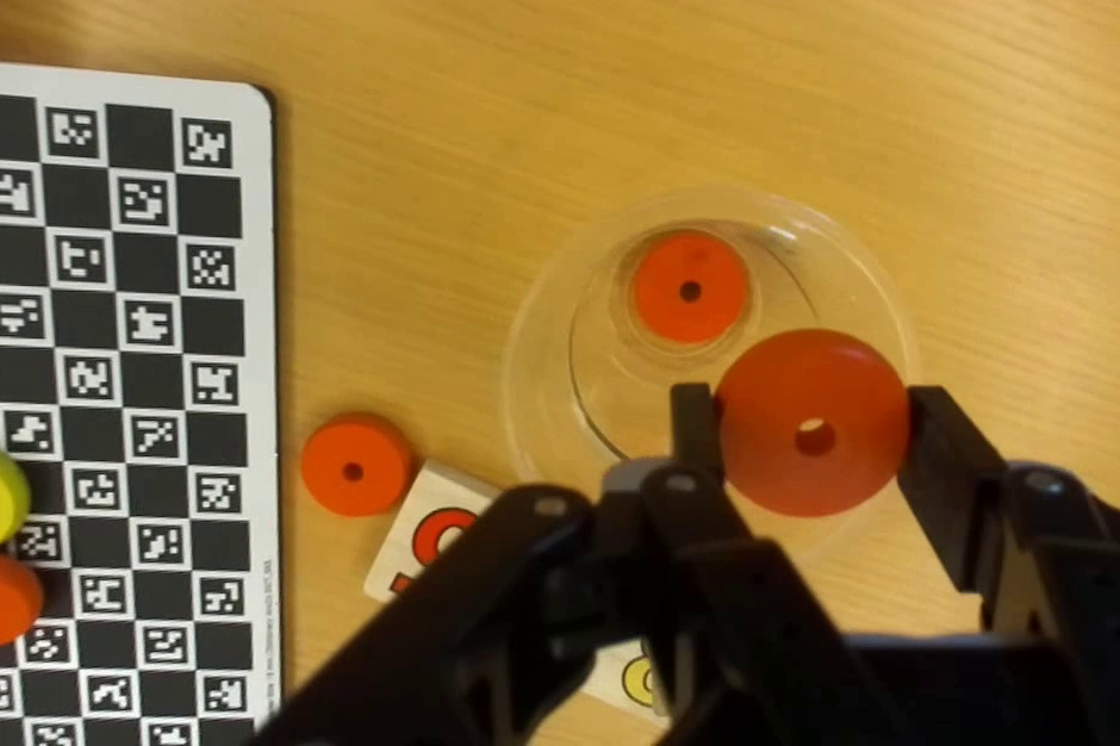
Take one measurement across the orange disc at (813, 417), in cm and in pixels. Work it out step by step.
Actual span ≈ 3.5 cm
Endpoints: (805, 330), (823, 515)
Span in the image = √((823 - 805)² + (515 - 330)²) = 186 px
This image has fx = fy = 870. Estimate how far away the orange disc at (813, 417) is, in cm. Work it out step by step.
Distance from the camera = focal length · actual span / span in the image = 870 · 3.5 / 186 = 16.4 cm
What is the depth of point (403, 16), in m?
0.277
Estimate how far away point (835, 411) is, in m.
0.159
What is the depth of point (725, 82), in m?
0.285
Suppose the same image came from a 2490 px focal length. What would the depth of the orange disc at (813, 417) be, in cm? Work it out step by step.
Distance from the camera = focal length · actual span / span in the image = 2490 · 3.5 / 186 = 46.9 cm
